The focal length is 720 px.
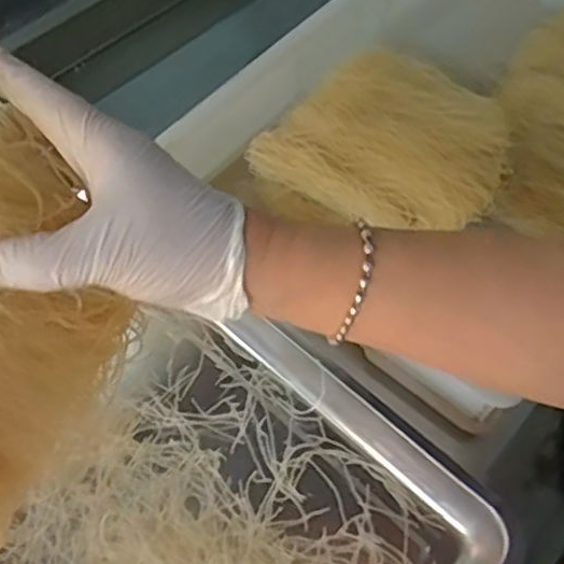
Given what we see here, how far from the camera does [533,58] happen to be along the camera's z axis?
0.816 metres

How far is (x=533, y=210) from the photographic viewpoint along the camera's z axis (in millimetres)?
728

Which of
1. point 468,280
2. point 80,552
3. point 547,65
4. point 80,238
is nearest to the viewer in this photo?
point 80,238

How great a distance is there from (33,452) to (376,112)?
49.6 centimetres

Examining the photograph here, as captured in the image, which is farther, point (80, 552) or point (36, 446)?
point (80, 552)

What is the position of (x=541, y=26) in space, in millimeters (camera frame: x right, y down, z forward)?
(306, -300, 835)

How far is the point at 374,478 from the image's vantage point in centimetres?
61.9

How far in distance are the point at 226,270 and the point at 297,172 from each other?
15.97 inches

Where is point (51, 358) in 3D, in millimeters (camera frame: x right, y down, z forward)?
(-96, 32, 301)

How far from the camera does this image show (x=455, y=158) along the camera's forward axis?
659 mm

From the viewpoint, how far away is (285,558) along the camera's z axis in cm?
57.7

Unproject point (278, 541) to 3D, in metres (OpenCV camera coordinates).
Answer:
(-0.002, 0.213, 0.584)

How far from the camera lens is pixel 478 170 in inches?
25.88

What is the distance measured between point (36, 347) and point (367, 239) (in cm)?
14.6

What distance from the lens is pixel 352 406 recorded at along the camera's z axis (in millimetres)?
612

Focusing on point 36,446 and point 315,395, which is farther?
point 315,395

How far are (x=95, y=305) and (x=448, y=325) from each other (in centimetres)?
15.6

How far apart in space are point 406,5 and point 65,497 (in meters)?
0.833

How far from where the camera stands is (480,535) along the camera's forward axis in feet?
1.862

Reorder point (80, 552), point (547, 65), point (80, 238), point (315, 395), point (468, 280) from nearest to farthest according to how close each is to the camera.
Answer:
point (80, 238)
point (468, 280)
point (80, 552)
point (315, 395)
point (547, 65)

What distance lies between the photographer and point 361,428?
61.9 cm

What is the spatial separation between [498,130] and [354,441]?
0.323m
